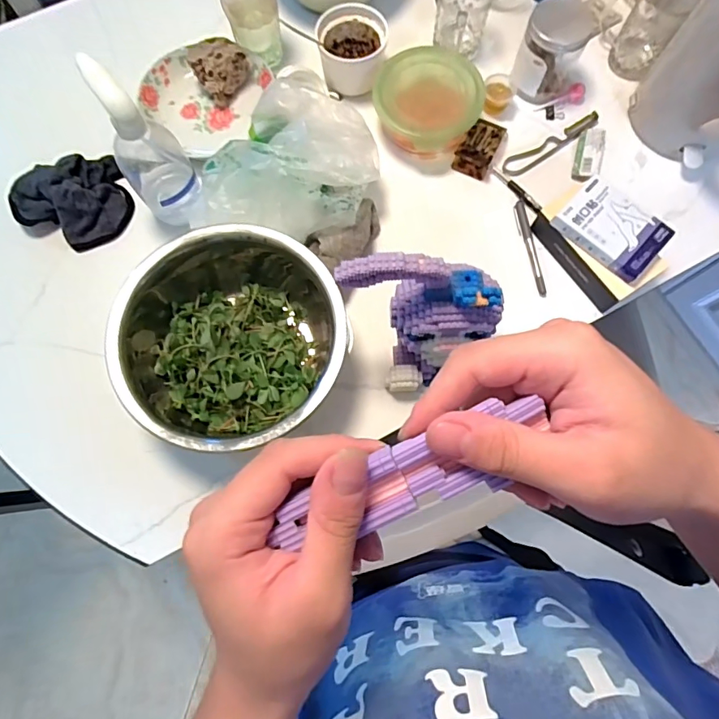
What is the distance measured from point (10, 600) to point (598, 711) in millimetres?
1522

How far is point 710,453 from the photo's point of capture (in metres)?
0.18

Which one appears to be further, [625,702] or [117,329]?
[117,329]

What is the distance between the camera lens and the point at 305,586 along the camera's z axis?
17.5cm

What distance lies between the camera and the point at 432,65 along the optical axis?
0.64 meters

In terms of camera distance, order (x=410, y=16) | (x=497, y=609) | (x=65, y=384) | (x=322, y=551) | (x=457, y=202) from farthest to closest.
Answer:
(x=410, y=16)
(x=457, y=202)
(x=65, y=384)
(x=497, y=609)
(x=322, y=551)

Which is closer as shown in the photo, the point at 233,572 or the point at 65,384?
the point at 233,572

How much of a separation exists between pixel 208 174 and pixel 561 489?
1.756 ft

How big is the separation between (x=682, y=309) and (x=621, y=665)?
1.28m

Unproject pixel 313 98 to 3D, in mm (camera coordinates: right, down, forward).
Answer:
(-56, -316, 569)

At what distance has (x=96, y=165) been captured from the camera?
0.65 m

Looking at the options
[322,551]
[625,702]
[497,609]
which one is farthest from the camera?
[497,609]

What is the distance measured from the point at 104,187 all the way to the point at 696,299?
4.416 ft

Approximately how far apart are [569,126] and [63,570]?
1.57 meters

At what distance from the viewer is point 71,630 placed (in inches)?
49.31

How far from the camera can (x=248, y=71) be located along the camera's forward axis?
67.6 centimetres

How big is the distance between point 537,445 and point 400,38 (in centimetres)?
79.9

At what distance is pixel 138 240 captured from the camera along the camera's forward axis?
0.63 metres

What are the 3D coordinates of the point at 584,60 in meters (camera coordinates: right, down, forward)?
(0.345, -0.459, 0.720)

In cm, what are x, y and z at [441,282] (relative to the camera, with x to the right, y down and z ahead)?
(7.8, -7.3, 44.7)

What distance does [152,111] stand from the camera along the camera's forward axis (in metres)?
0.67

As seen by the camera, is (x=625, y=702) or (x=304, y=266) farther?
(x=304, y=266)

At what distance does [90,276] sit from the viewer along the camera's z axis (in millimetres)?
629
